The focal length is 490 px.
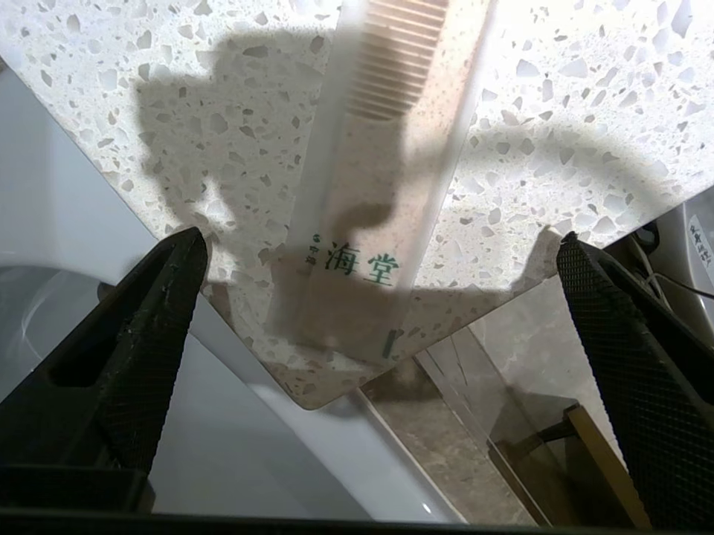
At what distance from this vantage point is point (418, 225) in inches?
5.19

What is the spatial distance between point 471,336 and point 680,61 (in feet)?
3.40

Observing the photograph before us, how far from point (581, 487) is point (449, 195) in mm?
1277

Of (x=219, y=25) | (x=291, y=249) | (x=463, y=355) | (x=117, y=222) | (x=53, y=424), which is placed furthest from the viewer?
(x=463, y=355)

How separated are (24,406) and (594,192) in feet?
0.44

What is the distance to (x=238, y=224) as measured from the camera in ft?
0.44

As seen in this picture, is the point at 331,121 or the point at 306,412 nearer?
the point at 331,121

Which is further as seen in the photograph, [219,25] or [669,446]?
[219,25]

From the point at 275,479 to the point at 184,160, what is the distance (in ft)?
3.32

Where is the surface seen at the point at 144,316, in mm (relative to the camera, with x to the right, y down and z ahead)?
(-39, 9, 87)

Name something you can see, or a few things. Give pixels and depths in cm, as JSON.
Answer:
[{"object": "comb packet", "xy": [380, 171], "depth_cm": 12.6}, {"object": "counter", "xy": [573, 97], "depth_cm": 12.1}]

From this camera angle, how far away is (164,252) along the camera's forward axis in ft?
0.34

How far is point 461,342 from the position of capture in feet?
3.68

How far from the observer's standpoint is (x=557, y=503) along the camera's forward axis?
1.20 m

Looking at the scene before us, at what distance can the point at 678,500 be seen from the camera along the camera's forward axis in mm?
77

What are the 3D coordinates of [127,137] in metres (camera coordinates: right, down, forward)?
(-0.060, -0.034, 0.125)

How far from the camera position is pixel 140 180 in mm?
130

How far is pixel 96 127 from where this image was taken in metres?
0.12
